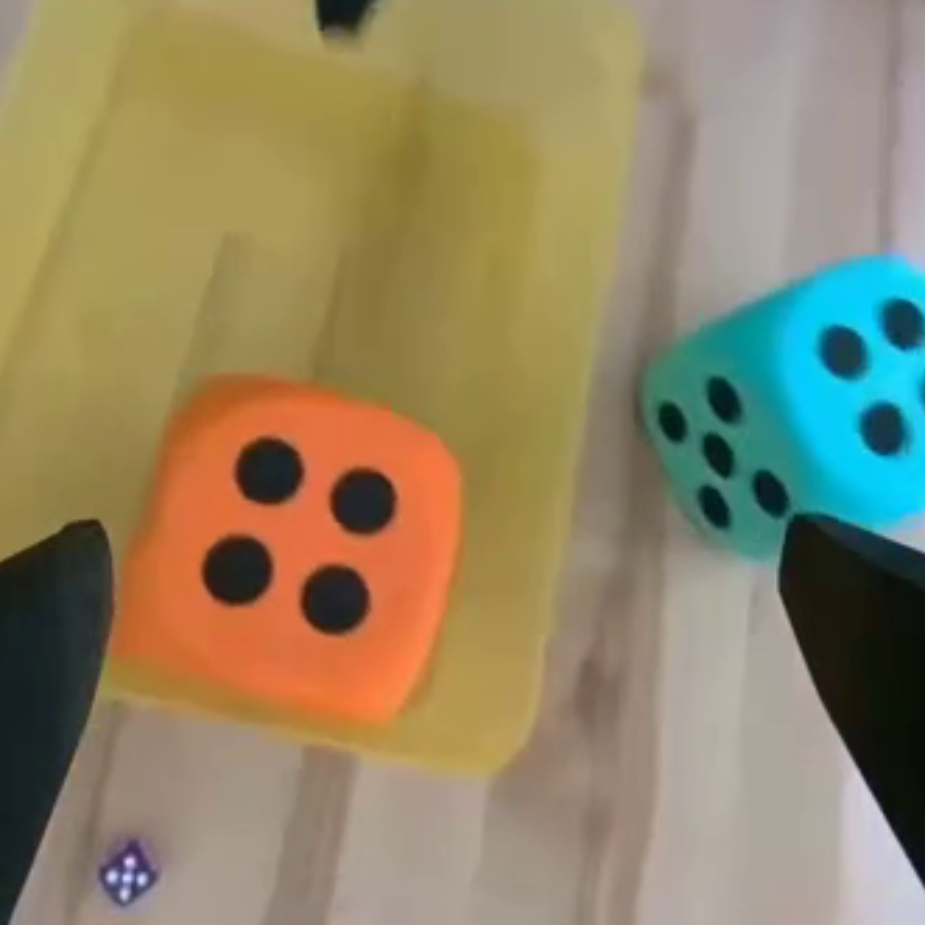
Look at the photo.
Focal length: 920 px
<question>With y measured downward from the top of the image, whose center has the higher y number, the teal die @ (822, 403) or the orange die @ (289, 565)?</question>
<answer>the orange die</answer>
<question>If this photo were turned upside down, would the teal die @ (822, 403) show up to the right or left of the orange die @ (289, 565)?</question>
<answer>left</answer>
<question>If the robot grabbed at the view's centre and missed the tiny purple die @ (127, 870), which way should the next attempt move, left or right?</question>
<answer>left</answer>
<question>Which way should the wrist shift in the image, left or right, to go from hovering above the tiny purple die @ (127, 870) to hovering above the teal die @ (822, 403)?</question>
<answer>right</answer>
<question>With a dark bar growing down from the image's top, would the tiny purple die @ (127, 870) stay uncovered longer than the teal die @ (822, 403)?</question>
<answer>yes</answer>
